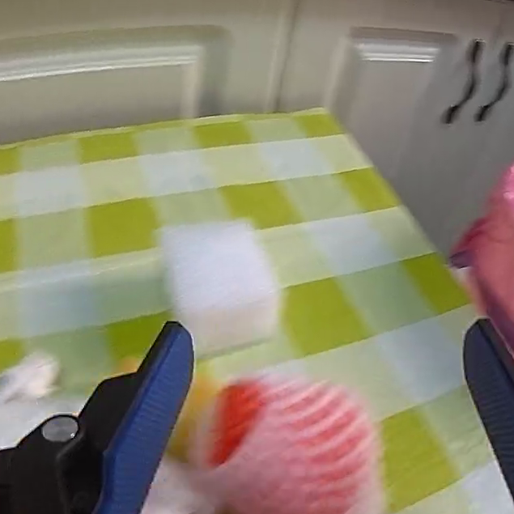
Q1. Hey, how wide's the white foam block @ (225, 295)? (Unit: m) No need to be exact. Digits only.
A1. 0.06

